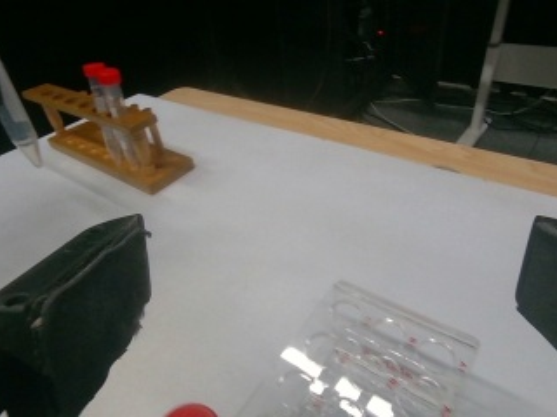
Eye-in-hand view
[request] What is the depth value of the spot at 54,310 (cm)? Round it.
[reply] It's 6 centimetres away.
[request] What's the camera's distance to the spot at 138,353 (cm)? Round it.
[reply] I'd estimate 28 centimetres.
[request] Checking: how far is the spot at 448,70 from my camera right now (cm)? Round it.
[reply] It's roughly 200 centimetres from the lens.
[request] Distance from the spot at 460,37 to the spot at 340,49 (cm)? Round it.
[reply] Best guess: 76 centimetres.
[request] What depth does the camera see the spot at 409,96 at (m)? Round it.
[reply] The depth is 2.04 metres.
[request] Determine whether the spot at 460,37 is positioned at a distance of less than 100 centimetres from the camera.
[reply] No
